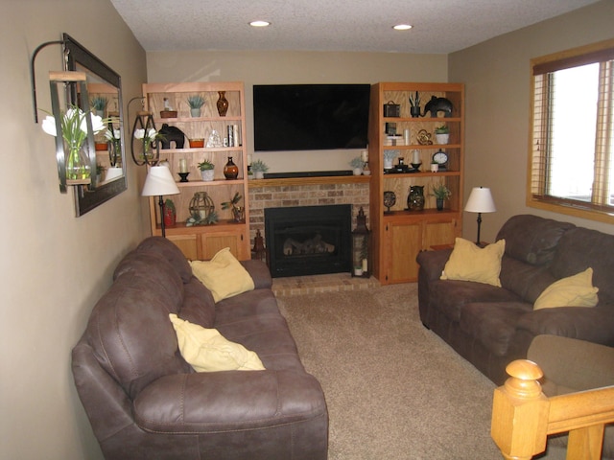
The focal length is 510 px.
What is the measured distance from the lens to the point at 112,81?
3.35m

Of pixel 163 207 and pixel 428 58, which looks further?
pixel 428 58

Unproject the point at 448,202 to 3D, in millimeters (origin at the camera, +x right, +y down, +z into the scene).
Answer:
(1732, -335, 6230)

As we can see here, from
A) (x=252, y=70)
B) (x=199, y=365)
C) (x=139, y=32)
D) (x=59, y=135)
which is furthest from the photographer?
(x=252, y=70)

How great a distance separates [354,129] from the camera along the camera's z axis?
591 cm

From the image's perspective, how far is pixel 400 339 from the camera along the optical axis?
4266mm

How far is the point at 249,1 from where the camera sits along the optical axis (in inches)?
141

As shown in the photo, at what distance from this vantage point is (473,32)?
482 cm

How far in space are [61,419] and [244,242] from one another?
11.6 ft

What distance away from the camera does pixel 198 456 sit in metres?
2.06

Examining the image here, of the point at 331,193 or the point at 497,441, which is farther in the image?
the point at 331,193

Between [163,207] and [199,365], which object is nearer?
[199,365]

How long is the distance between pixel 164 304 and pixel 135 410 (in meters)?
0.61

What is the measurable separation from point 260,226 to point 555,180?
3.11m

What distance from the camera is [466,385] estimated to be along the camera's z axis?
3441mm

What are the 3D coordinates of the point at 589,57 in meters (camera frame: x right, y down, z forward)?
(2.15, -1.31, 3.88)

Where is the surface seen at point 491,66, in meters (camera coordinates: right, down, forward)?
(1.89, -1.67, 5.21)

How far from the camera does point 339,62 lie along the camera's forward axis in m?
5.80

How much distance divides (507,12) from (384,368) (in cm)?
298

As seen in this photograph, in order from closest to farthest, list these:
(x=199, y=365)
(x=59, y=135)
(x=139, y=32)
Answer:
(x=59, y=135) → (x=199, y=365) → (x=139, y=32)

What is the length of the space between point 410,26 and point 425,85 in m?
1.26

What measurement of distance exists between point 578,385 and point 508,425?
5.65 ft

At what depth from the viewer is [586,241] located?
140 inches
